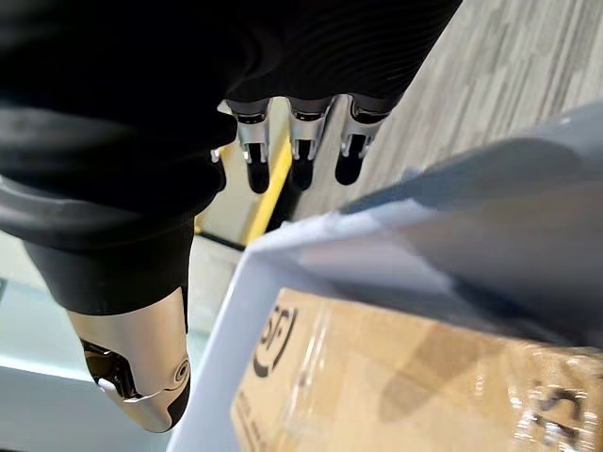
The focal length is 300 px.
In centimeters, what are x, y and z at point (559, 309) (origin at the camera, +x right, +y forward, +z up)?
(13.1, 14.2, -3.2)

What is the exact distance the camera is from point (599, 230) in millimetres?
98

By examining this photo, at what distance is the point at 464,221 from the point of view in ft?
0.412

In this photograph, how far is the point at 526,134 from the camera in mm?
99

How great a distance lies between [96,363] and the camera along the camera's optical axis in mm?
76

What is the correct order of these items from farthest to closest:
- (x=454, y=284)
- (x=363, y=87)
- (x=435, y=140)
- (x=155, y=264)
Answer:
(x=435, y=140)
(x=454, y=284)
(x=363, y=87)
(x=155, y=264)

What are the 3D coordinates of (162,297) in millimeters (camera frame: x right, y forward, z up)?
(-30, 71, -13)

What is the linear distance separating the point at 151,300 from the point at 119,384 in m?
0.030

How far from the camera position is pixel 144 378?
81mm

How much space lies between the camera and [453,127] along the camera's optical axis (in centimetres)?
71.9

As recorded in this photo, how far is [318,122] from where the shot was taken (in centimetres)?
14.3

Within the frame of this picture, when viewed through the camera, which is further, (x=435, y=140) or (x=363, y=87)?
(x=435, y=140)

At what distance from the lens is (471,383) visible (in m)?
0.112

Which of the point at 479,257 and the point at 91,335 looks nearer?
the point at 91,335

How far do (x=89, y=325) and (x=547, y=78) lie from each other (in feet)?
2.504

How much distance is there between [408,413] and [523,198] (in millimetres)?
99

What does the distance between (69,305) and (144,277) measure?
0.018m
